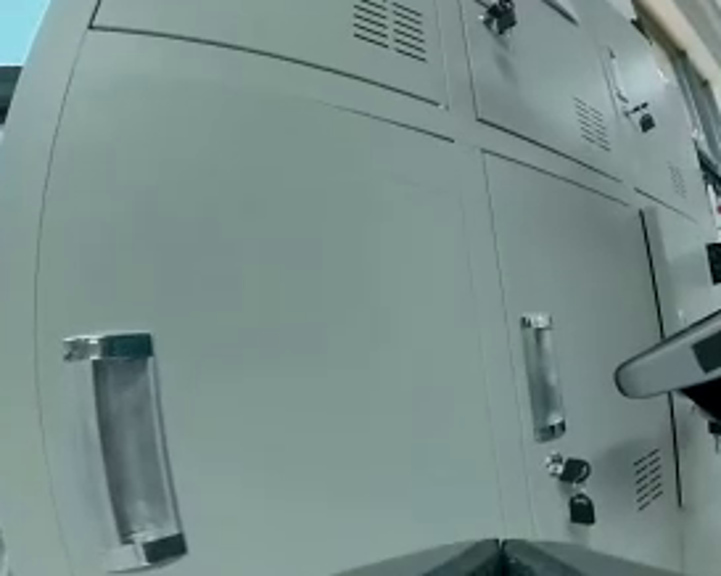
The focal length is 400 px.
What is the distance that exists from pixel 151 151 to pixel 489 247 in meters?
0.242

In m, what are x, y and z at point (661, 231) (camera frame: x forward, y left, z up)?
(0.482, -0.435, 0.101)

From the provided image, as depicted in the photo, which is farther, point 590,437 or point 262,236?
point 590,437

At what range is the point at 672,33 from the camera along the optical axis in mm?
3252

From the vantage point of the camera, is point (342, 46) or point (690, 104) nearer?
point (342, 46)

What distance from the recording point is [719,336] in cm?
16.9

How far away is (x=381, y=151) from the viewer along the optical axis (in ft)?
0.954

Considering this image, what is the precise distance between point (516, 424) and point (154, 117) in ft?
1.050

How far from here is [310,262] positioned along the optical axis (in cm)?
24.9

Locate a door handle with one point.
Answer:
[120, 445]

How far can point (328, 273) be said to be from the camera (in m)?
0.253

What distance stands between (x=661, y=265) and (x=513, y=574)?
21.55 inches

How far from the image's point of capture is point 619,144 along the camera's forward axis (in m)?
0.478

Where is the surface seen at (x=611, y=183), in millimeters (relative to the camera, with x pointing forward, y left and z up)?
(439, -308, 146)

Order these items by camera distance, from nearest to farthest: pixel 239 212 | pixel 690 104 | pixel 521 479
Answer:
pixel 239 212 < pixel 521 479 < pixel 690 104

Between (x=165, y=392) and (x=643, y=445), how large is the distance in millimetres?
462

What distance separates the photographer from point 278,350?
0.748 feet

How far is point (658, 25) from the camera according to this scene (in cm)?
322.4
